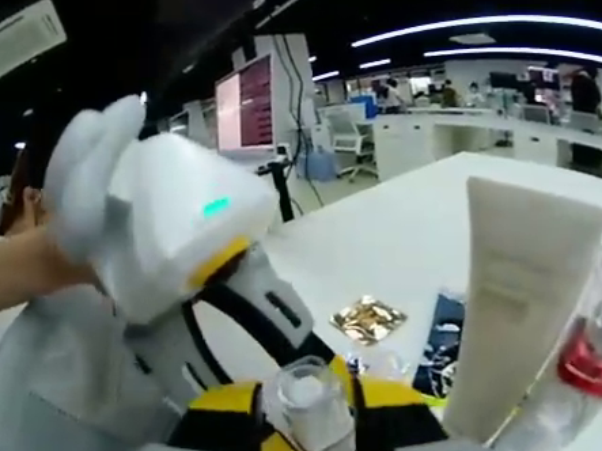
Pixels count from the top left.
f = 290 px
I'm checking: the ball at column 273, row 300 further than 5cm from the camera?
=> No ball in view
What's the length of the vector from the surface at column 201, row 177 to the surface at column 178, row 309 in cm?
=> 6.9cm
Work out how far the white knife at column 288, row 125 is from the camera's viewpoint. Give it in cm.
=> No white knife visible
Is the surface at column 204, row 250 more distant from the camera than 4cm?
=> Yep
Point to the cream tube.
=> column 515, row 300
